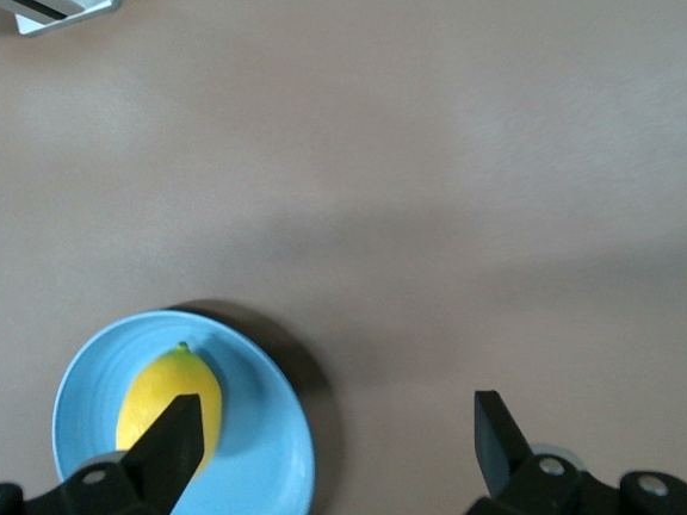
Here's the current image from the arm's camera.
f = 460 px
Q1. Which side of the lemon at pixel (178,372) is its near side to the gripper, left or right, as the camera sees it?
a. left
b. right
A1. b

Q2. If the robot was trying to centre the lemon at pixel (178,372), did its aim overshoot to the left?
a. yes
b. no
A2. b

